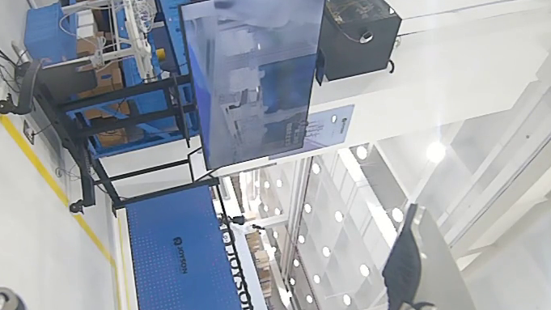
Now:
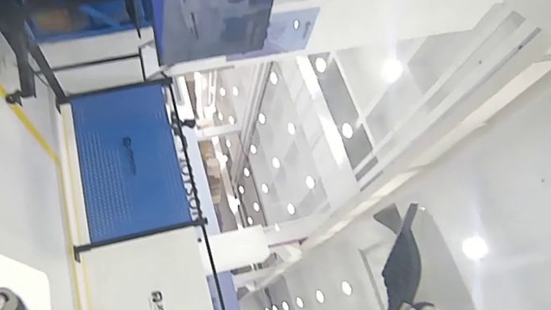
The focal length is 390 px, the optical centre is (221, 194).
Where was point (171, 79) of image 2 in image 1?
[218, 179]
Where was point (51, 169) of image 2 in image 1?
[107, 271]
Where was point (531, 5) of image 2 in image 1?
out of view
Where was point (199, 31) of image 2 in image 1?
[242, 136]
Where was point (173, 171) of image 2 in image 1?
[222, 266]
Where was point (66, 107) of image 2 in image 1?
[122, 211]
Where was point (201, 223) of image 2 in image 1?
out of view
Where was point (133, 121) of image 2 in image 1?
[183, 221]
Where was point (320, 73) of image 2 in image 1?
[363, 160]
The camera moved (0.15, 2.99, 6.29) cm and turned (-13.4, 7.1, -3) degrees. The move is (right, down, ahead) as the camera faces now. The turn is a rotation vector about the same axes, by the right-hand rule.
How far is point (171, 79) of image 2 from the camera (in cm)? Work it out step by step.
Match in image 1: (218, 179)
Lens distortion: small
Without the rotation = (218, 179) rotated by (13.4, -7.1, 3) degrees = (171, 83)
Disparity in y = 83 - 79 = 4 px, too small to triangulate
Depth by eye ≈ 378.1 cm
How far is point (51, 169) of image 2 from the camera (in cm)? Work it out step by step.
Match in image 1: (107, 271)
Lens distortion: small
Without the rotation = (107, 271) rotated by (13.4, -7.1, 3) degrees = (53, 173)
Disparity in y = 173 - 169 = 4 px, too small to triangulate
Depth by eye ≈ 323.1 cm
